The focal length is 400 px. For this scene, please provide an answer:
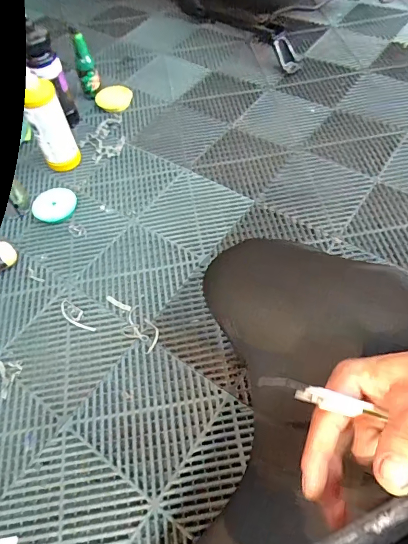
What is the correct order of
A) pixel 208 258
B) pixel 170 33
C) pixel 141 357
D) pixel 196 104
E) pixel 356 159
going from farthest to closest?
pixel 170 33, pixel 196 104, pixel 356 159, pixel 208 258, pixel 141 357

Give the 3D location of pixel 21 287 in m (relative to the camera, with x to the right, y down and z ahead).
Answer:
(-0.374, 0.031, 0.811)

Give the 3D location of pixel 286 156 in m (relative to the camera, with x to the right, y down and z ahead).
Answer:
(0.199, -0.278, 0.958)

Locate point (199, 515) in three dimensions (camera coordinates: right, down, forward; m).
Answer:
(-0.007, 0.354, 0.577)

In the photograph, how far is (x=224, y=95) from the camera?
3.626ft

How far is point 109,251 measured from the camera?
33.50 inches

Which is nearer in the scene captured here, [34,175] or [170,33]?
[34,175]

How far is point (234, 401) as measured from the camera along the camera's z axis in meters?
0.66

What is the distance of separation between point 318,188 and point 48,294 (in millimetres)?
626

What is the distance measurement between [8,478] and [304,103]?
106.6 cm

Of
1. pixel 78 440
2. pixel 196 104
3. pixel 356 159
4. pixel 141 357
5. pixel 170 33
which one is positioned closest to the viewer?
pixel 78 440

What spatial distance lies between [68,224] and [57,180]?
15.3 centimetres

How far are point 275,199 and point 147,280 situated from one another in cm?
33.9

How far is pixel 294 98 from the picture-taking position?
1.08 metres

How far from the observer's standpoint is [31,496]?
60.3 cm

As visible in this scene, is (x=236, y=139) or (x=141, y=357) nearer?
(x=141, y=357)

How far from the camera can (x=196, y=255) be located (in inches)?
32.52

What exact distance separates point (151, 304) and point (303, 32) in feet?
3.33

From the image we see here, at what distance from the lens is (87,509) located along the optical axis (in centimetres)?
58.8

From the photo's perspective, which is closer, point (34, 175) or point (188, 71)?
point (34, 175)

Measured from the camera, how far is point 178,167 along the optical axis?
3.179ft

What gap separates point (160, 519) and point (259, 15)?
122.4cm

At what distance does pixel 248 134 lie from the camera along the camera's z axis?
39.70 inches
